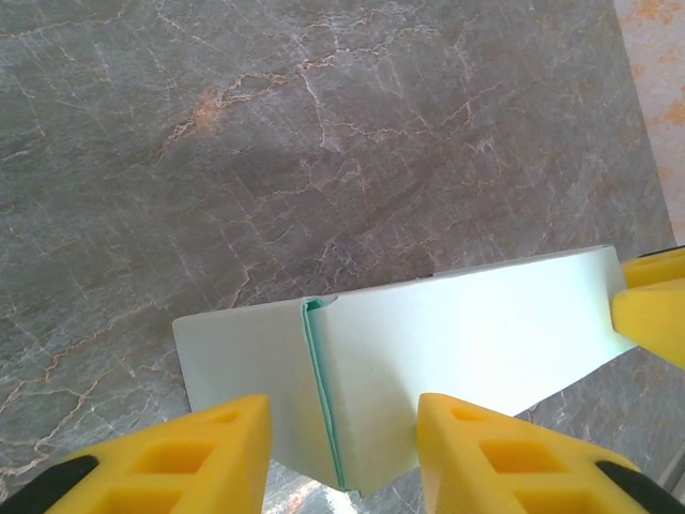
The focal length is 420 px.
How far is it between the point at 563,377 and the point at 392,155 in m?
0.16

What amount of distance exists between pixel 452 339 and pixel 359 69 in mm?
192

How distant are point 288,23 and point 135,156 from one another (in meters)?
0.11

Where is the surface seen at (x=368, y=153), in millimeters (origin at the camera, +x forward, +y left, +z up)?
(241, -18, 60)

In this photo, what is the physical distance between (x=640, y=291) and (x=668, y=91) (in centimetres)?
55.0

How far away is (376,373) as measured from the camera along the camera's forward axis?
0.09m

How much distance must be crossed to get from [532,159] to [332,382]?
0.32 m

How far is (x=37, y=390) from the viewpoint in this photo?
5.45 inches

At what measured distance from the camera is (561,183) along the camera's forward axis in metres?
0.37

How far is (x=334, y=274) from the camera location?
0.21 m

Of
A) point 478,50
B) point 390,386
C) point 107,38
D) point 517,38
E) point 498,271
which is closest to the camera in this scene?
point 390,386

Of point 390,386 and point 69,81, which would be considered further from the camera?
point 69,81

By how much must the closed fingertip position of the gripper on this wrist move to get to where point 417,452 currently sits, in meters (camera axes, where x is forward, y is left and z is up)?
(0.002, -0.017, -0.010)

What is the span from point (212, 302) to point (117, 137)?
75mm

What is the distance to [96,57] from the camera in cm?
16.4

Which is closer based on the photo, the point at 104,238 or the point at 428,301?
the point at 428,301

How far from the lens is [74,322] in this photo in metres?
0.15

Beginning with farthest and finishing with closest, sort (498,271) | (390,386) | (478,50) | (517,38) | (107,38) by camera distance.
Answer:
(517,38) → (478,50) → (107,38) → (498,271) → (390,386)

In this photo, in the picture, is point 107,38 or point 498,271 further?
point 107,38

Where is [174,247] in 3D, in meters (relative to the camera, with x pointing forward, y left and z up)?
(0.171, 0.066, 0.004)

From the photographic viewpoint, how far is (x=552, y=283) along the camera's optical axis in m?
0.14

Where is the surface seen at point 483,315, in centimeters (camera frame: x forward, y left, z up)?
(11.6, -4.0, -1.6)

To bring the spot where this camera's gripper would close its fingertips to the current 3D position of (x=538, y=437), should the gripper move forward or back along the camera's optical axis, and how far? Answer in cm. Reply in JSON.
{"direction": "back", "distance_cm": 2.4}

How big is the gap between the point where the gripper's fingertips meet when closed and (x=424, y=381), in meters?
0.02

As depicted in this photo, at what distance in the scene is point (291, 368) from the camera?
95 millimetres

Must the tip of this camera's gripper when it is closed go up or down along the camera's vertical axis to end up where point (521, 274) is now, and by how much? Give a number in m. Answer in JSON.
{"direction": "up", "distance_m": 0.030}

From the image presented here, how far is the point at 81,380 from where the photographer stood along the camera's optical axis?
0.15 metres
